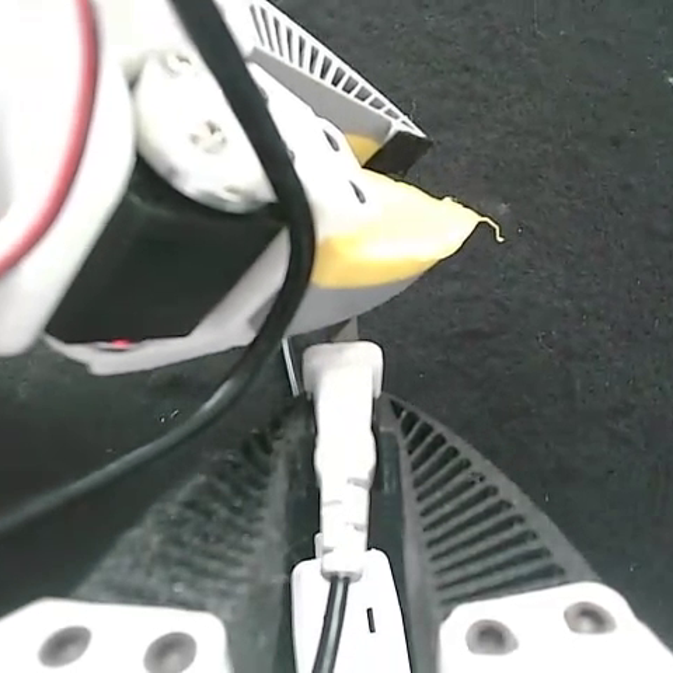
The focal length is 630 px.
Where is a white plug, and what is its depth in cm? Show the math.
Location: (342, 372)
Edges: (342, 344), (342, 575)
Apparent span = 575 - 344 = 231 px
Real span ≈ 4.4 cm
Distance = focal length × real span / apparent span = 630 × 4.4 / 231 = 12.0 cm
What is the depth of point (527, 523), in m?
0.095
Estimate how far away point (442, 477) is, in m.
0.105
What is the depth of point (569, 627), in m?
0.080
